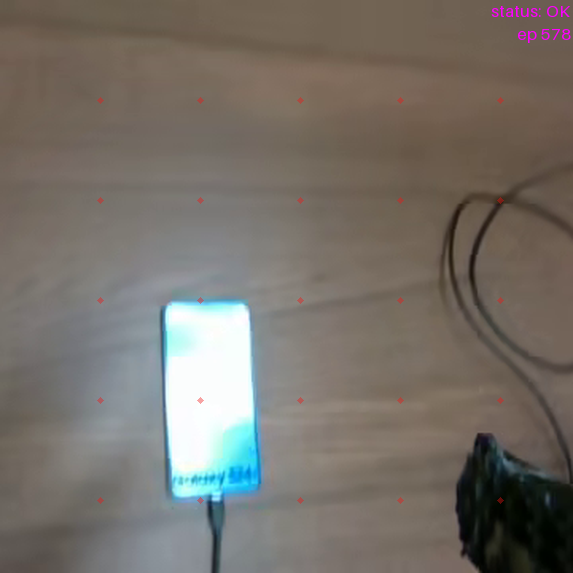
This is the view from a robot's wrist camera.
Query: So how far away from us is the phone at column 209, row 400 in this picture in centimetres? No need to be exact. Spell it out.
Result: forty-three centimetres
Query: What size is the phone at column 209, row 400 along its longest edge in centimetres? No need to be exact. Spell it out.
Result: sixteen centimetres
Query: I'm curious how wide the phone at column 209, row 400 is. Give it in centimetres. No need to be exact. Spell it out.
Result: eight centimetres
